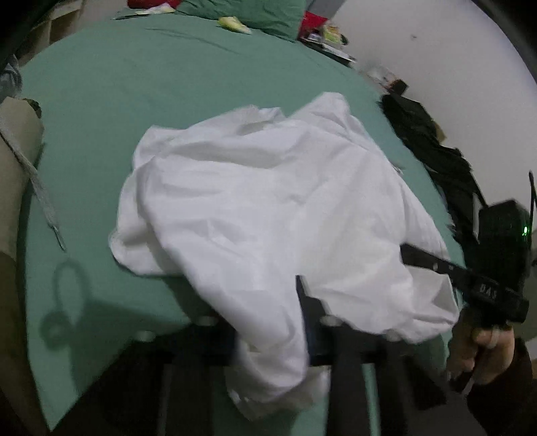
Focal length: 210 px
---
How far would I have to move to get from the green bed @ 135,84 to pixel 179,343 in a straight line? Approximately 8.3 inches.
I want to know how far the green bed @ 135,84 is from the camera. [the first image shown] Approximately 5.0 inches.
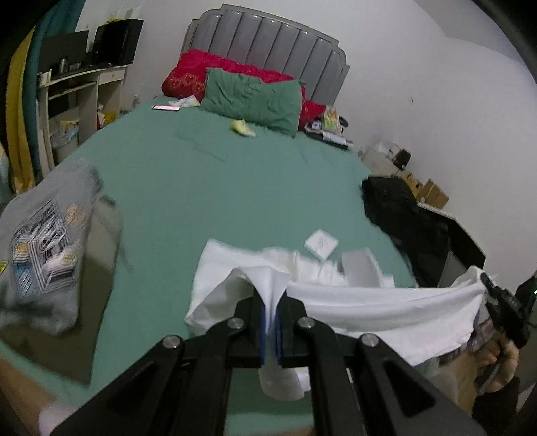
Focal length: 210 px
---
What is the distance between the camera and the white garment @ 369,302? Approximately 6.3 inches.
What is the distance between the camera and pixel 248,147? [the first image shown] Approximately 5.0 inches.
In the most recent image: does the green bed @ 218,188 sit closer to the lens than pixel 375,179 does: Yep.
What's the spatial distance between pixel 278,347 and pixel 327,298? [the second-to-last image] Approximately 2.2 inches.
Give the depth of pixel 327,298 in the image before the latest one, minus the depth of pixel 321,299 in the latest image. -0.9 inches.
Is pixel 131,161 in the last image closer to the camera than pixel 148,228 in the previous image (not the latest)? Nope.
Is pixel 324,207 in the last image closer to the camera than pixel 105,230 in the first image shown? Nope.
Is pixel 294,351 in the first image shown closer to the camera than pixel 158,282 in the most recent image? Yep.
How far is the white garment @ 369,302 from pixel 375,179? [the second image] Approximately 34.9 inches.
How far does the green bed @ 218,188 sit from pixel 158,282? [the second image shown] Approximately 13.0 inches.
